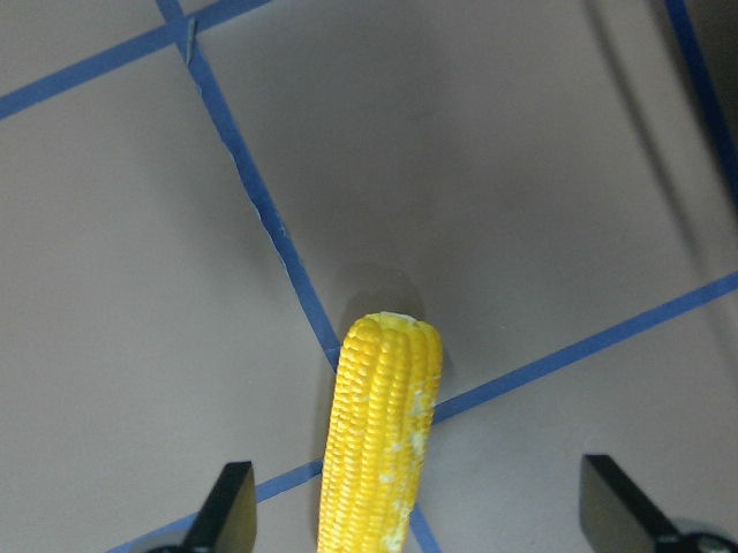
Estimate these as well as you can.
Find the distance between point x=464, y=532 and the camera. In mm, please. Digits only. 308
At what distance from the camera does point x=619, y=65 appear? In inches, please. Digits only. 10.8
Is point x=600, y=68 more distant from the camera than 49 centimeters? no
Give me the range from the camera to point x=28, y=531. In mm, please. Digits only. 297
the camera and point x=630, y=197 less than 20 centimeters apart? no
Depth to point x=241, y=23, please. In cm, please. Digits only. 26.3
